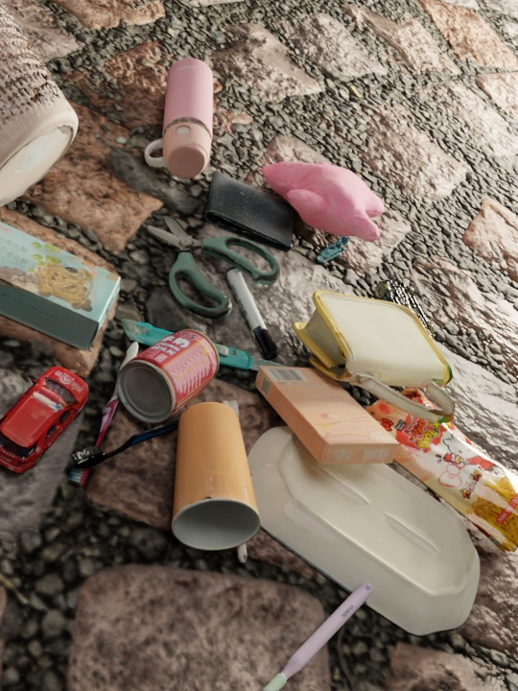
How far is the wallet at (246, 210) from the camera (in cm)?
113.4
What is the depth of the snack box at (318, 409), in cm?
89.9
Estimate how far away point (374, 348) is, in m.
0.944
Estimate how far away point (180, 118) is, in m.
1.137
